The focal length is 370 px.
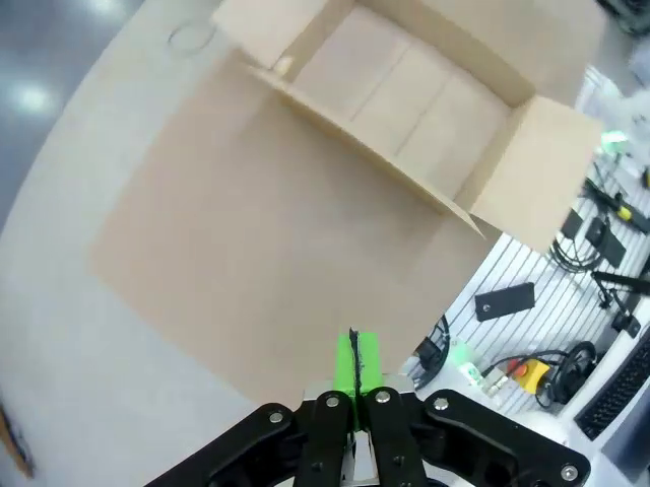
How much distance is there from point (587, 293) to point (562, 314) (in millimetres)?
95

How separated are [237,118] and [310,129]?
0.128m

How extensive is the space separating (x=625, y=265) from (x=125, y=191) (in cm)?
119.8

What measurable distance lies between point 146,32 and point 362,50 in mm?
445

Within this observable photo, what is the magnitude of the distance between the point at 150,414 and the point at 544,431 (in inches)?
28.56

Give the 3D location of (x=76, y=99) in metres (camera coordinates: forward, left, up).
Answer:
(0.624, 0.531, 0.318)

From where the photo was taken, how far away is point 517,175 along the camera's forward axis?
482mm

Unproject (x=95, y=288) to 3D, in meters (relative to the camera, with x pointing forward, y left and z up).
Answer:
(0.654, 0.465, -0.085)

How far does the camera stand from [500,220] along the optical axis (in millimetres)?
479

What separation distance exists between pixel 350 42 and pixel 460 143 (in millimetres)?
266

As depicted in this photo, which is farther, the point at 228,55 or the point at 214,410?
the point at 214,410

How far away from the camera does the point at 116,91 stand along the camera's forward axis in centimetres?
62.2

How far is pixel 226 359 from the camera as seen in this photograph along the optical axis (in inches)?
24.71

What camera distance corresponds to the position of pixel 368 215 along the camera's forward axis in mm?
607

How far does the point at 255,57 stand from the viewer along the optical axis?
466mm

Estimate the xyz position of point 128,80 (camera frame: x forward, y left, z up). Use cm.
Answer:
(62.5, 39.6, 34.0)

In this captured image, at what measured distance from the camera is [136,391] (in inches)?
25.93

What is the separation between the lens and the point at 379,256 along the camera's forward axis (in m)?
0.612

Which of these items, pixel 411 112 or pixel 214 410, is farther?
pixel 214 410

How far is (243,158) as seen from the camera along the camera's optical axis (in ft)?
1.970
